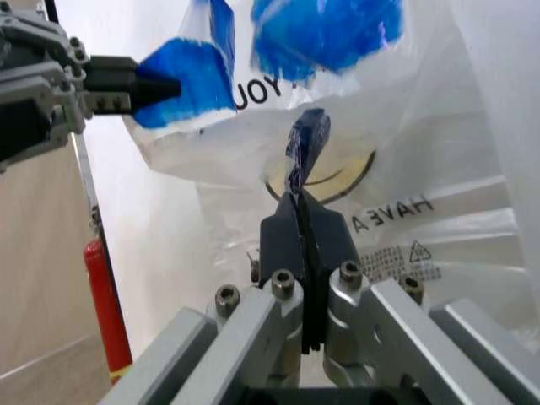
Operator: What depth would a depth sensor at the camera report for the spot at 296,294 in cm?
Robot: Depth: 8.9 cm.
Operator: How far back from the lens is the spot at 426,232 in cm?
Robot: Approximately 27.4 cm.
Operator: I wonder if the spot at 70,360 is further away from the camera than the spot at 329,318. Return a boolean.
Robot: true
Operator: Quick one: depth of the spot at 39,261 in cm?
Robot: Approximately 169.7 cm.
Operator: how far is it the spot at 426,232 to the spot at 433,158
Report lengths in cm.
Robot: My estimate is 5.6 cm.
